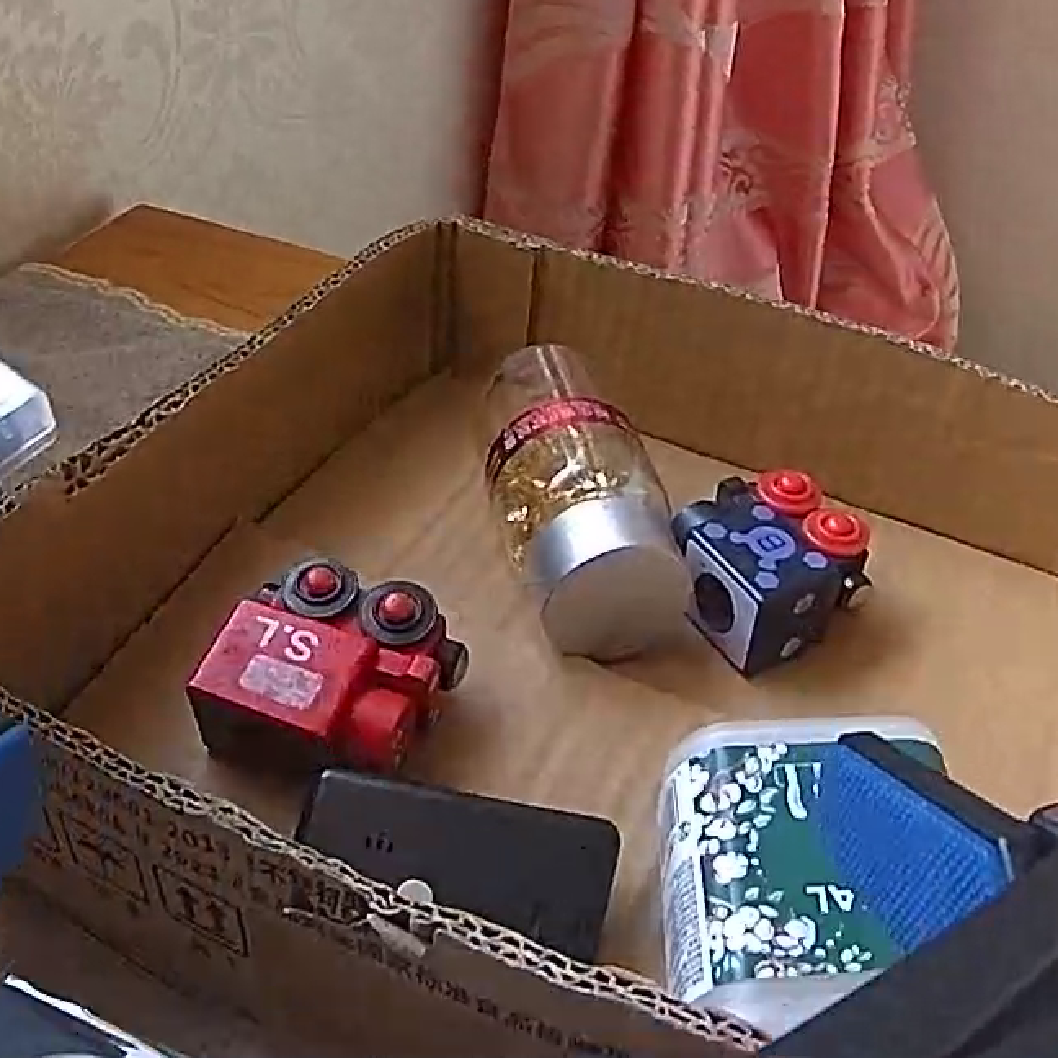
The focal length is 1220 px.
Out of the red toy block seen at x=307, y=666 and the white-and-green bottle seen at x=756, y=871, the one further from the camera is the red toy block.
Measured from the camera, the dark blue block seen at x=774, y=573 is 0.31 m away.
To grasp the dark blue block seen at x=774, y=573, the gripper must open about 0.05 m.
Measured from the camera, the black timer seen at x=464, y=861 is 0.24 m away.
